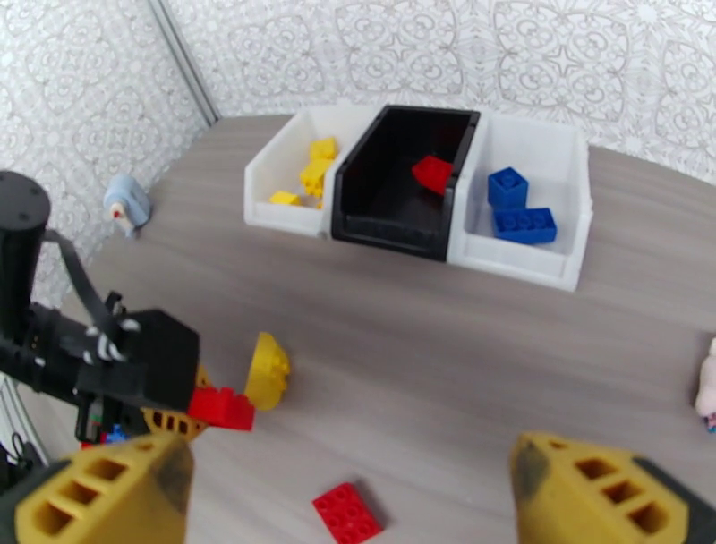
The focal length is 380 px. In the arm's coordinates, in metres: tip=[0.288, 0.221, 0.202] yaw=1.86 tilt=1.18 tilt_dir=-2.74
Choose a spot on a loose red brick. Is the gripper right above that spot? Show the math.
Loose red brick: at (346, 511)
Going straight down, the gripper lands at: (425, 502)
Error right in the picture ≈ -0.054 m
Error up in the picture ≈ -0.006 m
Picture right, in the arm's axes = (cos(yaw), sin(yaw)) = (cos(1.86), sin(1.86)) = (-0.285, 0.958)
Picture up, in the arm's axes = (-sin(yaw), cos(yaw)) = (-0.958, -0.285)
Move = error right × picture right + error up × picture up = -0.054 × (-0.285, 0.958) + (-0.006) × (-0.958, -0.285) = (0.021, -0.050) m
Target = tip + move = (0.288, 0.221) + (0.021, -0.050) = (0.309, 0.171) m
Distance to move = √(0.021² + (-0.050)²) = 0.054 m
Lined up (within 0.02 m)? 0.054 ≥ 0.02, so no
